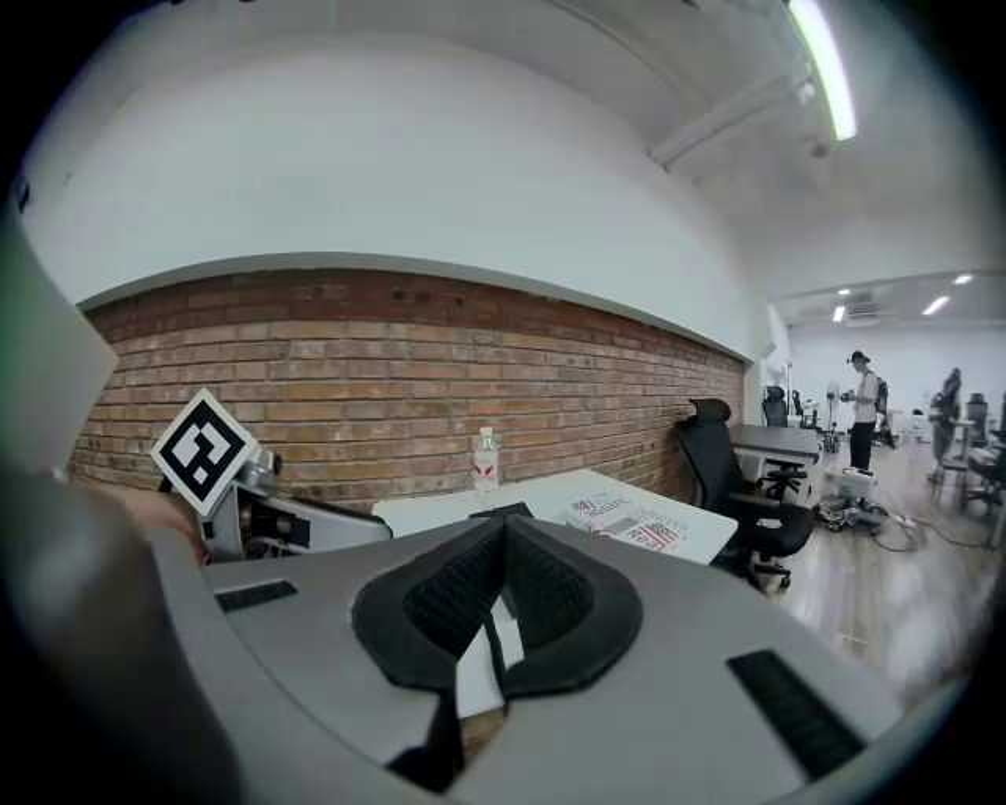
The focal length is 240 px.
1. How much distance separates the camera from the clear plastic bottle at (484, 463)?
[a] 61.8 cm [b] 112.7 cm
a
